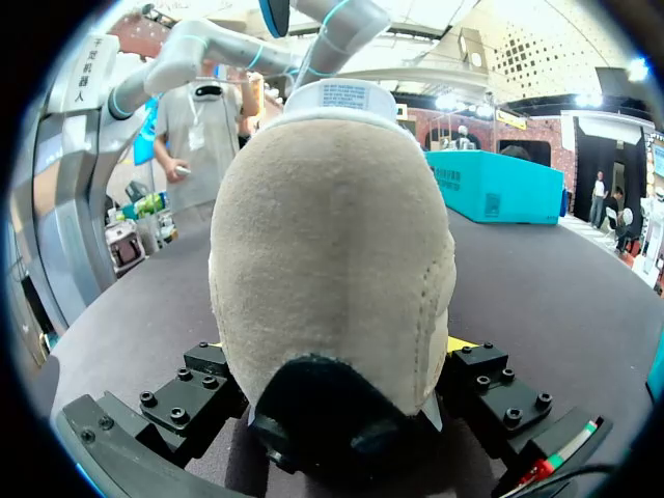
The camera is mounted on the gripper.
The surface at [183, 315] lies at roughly 15.8 cm from the camera.
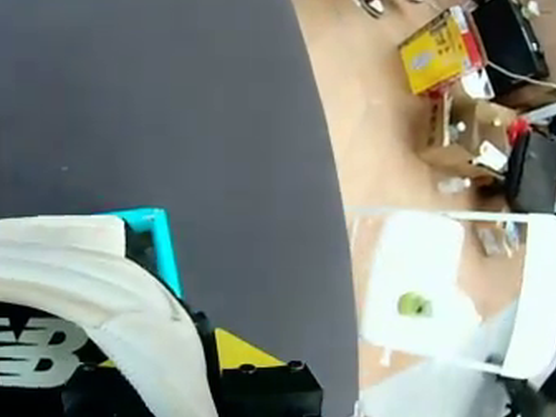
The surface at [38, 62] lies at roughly 32.0 cm from the camera.
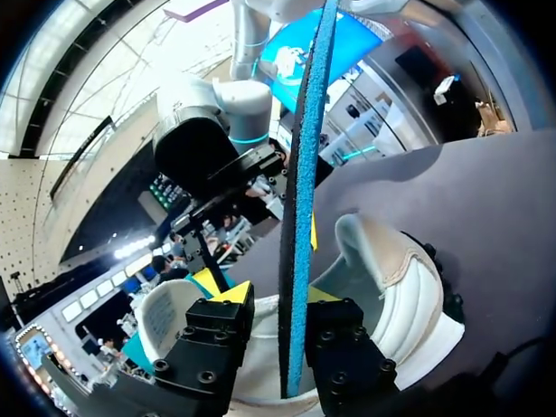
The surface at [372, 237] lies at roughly 8.6 cm from the camera.
